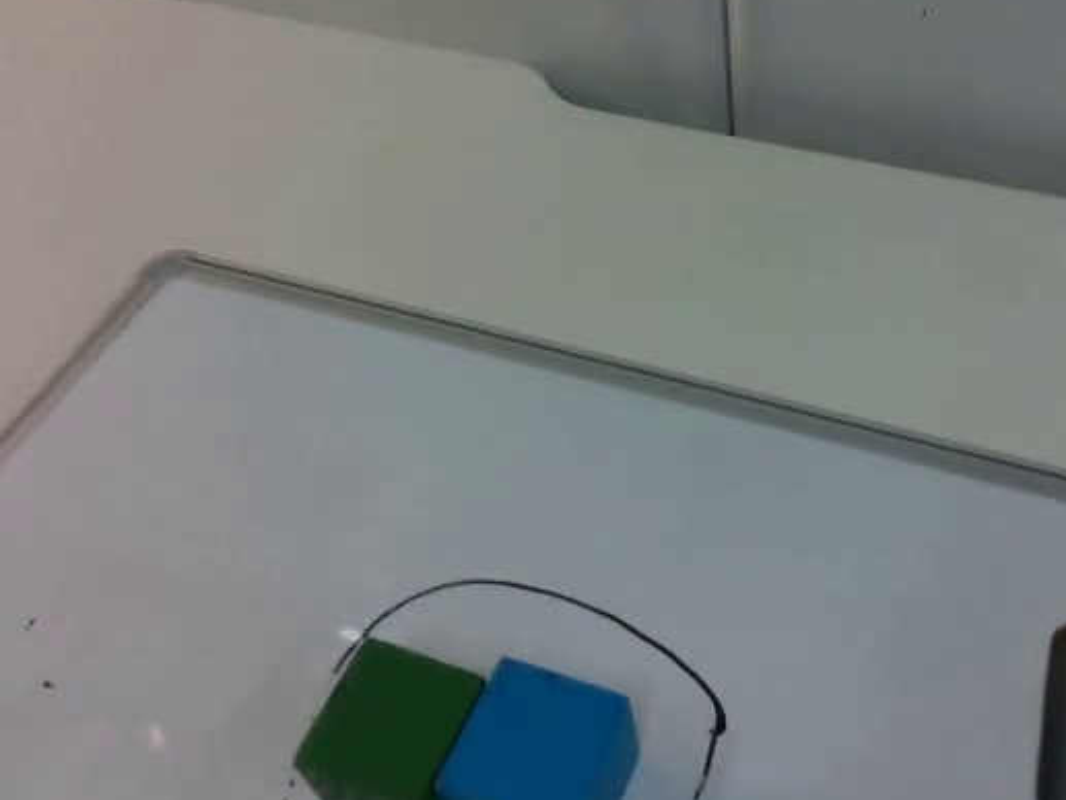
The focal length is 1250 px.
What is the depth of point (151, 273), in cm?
67.2
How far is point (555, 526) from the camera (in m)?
0.542
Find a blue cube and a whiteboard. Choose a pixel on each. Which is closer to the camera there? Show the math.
Blue cube: pixel (543, 757), depth: about 41.7 cm
Whiteboard: pixel (262, 467), depth: about 57.8 cm
Comparison: 41.7 < 57.8
Closer to the camera: blue cube
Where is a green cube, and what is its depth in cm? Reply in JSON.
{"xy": [374, 751], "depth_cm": 42.3}
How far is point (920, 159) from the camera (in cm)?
72.3
